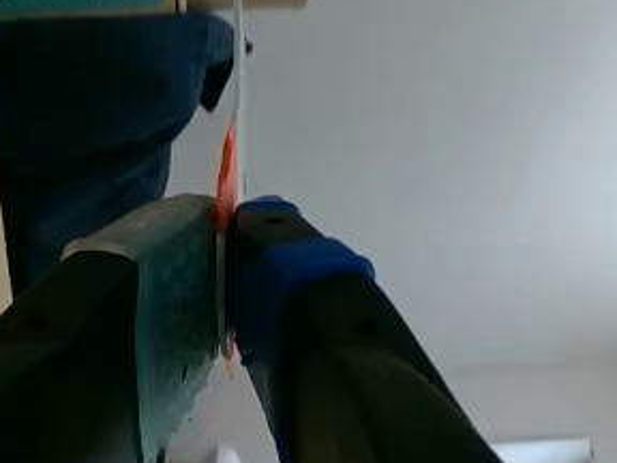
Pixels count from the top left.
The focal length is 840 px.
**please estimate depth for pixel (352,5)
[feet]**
approx. 4.0 ft

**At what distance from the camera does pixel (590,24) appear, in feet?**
approx. 4.2 ft

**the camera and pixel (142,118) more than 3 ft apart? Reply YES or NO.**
NO

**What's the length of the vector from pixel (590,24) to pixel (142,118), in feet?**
approx. 3.0 ft

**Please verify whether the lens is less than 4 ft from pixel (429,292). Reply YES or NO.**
NO

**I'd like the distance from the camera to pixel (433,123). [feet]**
approx. 4.9 ft

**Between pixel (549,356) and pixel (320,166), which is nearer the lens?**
pixel (320,166)

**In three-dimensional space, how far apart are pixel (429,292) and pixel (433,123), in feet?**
approx. 2.3 ft

